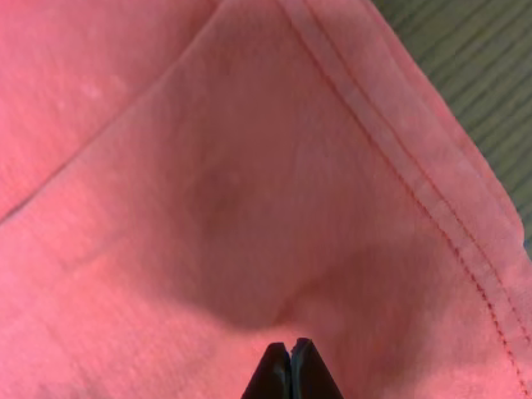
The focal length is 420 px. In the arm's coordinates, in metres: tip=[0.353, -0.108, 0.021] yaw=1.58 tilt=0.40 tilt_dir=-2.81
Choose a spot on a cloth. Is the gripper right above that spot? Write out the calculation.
Cloth: at (191, 184)
Where the gripper would land: (302, 330)
Offset right in the image: about -0.035 m
Offset up in the image: about 0.045 m
Image right, in the arm's axes = (cos(yaw), sin(yaw)) = (cos(1.58), sin(1.58)) = (-0.009, 1.000)
Image up, in the arm's axes = (-sin(yaw), cos(yaw)) = (-1.000, -0.009)
Move = offset right * image right + offset up * image up = -0.035 * (-0.009, 1.000) + 0.045 * (-1.000, -0.009) = (-0.045, -0.035) m
New position = tip + move = (0.353, -0.108) + (-0.045, -0.035) = (0.308, -0.143) m
Length of the move = sqrt((-0.045)^2 + (-0.035)^2) = 0.057 m
Lined up (within 0.02 m)? 0.057 >= 0.02, so no
